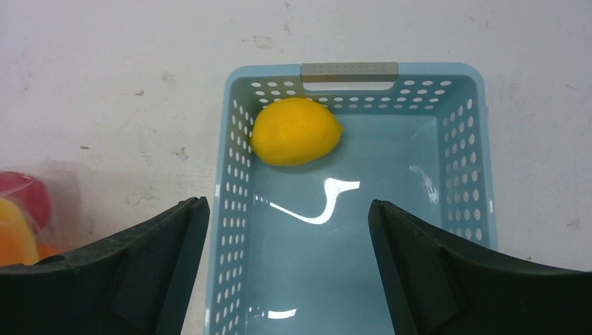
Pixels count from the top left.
With y growing downward, would a filter keeping objects whose y is smaller than the y of the lemon at x=297, y=127 keep the grey handle at x=321, y=72?
yes
Treating the image as a 2D array with row 0 at the bottom, is the lemon at x=297, y=127 in a higher-numbered row than the grey handle at x=321, y=72?
no
